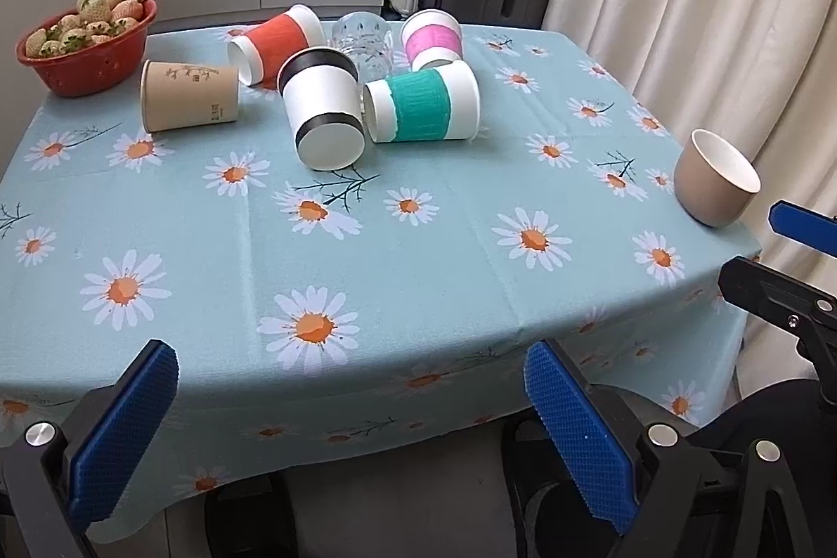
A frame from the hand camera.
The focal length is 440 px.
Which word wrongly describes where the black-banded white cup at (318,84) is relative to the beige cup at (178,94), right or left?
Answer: Left
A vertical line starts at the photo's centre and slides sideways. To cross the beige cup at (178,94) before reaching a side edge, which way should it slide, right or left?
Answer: Left
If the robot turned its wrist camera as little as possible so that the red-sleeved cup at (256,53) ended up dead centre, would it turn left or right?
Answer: Left
